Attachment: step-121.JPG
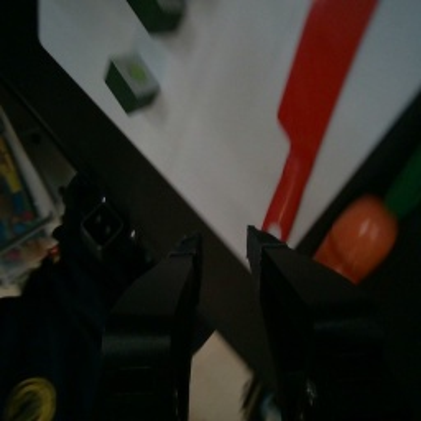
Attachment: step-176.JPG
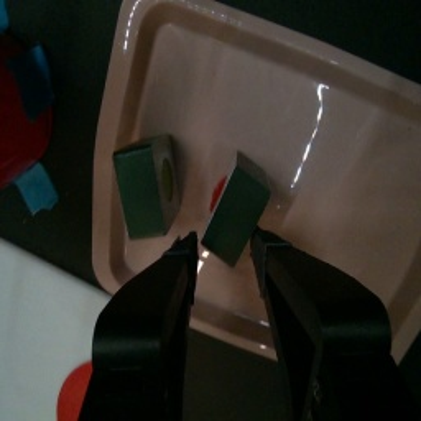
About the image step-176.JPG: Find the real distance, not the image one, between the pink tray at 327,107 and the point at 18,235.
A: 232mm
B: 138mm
A

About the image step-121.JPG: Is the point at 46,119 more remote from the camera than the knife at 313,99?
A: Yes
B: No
A

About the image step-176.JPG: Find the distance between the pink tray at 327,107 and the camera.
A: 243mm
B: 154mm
B

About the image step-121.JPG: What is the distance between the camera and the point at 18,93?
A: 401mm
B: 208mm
A

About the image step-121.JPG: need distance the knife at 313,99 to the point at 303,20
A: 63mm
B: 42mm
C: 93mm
B

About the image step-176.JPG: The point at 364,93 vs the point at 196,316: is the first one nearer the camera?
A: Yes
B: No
A

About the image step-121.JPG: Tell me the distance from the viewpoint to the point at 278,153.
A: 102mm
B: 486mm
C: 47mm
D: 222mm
D

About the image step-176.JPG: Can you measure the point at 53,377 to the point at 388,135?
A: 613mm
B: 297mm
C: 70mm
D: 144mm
B

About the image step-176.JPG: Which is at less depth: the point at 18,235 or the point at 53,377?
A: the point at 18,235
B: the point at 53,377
A

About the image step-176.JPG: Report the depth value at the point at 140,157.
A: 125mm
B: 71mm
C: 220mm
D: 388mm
A

